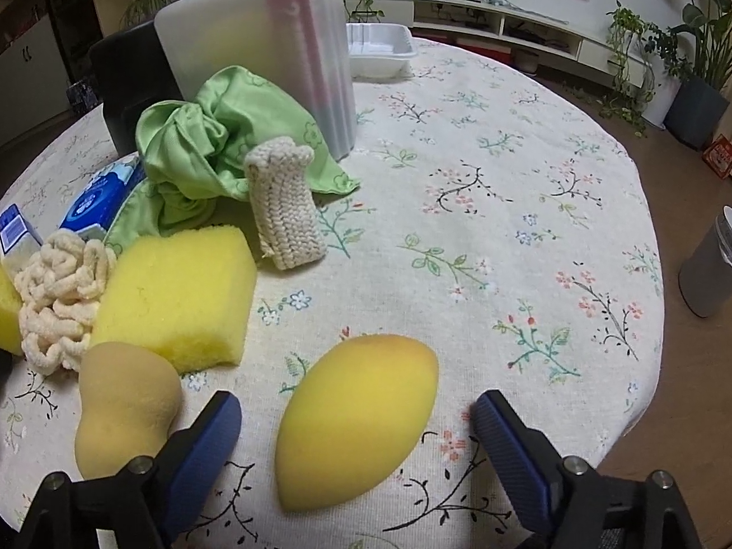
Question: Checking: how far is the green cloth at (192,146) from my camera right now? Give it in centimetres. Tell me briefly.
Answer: The distance from the camera to the green cloth at (192,146) is 11.7 cm.

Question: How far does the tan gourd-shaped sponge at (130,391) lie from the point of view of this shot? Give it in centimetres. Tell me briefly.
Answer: The z-distance from the camera to the tan gourd-shaped sponge at (130,391) is 8.7 cm.

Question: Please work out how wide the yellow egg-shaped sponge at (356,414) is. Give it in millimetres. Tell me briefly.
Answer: Width-wise, the yellow egg-shaped sponge at (356,414) comes in at 36 mm.

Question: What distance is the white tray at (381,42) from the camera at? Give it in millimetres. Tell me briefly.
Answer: The camera sees the white tray at (381,42) at a depth of 373 mm.

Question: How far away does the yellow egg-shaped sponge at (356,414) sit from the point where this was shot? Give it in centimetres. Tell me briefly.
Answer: The distance from the camera to the yellow egg-shaped sponge at (356,414) is 8.4 cm.

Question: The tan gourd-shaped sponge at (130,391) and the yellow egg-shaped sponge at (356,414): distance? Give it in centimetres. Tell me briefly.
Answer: The tan gourd-shaped sponge at (130,391) and the yellow egg-shaped sponge at (356,414) are 7.0 cm apart.

